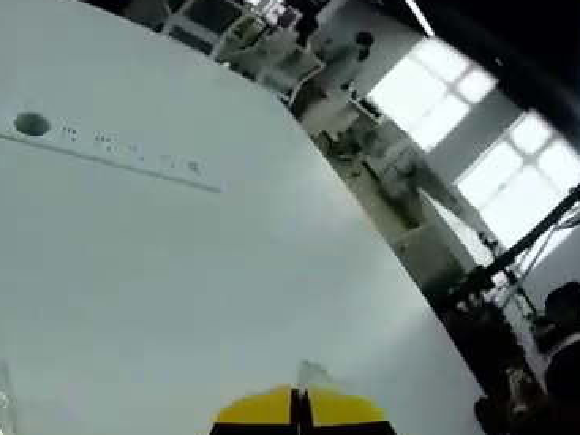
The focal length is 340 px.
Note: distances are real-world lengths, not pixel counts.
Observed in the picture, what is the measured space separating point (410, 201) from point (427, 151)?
0.91 meters

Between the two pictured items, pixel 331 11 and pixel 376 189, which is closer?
pixel 376 189

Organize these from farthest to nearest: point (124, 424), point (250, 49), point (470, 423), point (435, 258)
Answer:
point (250, 49) > point (435, 258) > point (470, 423) > point (124, 424)

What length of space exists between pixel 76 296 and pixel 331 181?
0.66m

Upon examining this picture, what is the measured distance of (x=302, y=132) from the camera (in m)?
0.97

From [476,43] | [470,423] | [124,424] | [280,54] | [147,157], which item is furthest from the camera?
[476,43]

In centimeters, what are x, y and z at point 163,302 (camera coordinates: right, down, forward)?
(-10.2, 6.7, 24.9)

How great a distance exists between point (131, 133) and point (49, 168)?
0.14 meters

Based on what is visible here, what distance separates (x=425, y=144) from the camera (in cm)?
483.5

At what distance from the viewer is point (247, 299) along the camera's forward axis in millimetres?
319

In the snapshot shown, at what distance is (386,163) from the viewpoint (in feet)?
15.52

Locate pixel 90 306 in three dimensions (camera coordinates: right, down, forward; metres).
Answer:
(-0.142, 0.061, 0.201)

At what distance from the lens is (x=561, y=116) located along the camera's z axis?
352.6 centimetres

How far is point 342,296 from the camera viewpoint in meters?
0.45

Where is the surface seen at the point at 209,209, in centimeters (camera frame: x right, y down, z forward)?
(-9.4, -1.0, 38.4)

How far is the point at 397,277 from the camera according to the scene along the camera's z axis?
64.1 cm

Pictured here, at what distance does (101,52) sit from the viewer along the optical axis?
0.48 metres

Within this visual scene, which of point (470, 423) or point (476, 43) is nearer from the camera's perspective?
point (470, 423)

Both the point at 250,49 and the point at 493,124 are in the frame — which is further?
the point at 493,124

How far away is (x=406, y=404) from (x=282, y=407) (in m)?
0.35

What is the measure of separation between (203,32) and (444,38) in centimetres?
455.0

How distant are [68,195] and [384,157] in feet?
15.81

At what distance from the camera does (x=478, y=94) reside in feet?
14.46
